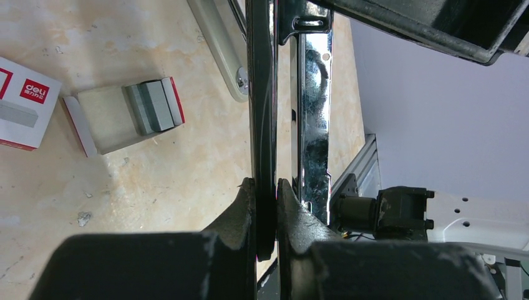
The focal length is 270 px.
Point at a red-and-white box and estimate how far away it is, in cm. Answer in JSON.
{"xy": [30, 90], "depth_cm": 13.7}
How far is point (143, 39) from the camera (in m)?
0.199
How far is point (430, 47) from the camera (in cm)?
10.3
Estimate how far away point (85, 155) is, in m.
0.168
